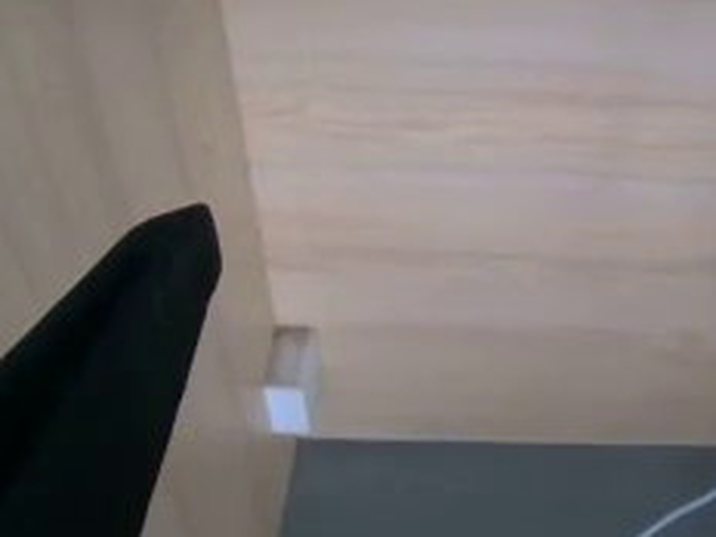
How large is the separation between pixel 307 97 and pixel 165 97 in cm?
21.7

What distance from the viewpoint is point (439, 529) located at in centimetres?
120.9

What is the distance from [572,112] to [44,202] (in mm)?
517

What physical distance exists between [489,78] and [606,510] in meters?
0.578

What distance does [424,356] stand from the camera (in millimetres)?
1171

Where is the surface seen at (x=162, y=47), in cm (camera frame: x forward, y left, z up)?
(72.0, 12.5, 14.5)

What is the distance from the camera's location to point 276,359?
1.120 meters

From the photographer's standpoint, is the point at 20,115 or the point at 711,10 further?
the point at 711,10

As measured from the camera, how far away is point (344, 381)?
121.6 centimetres

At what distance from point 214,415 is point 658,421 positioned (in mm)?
585

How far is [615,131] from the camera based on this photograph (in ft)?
3.008

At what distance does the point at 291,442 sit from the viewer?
1277mm

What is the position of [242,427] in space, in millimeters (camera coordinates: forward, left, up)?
(1013, 104, -152)

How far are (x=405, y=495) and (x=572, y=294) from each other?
0.338 meters

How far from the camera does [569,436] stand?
126.5 centimetres

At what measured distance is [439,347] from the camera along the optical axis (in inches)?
45.47

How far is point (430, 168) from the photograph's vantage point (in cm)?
97.3

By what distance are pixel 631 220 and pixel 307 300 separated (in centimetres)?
35.3

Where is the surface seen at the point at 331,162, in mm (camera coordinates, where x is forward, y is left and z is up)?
(979, 20, 97)
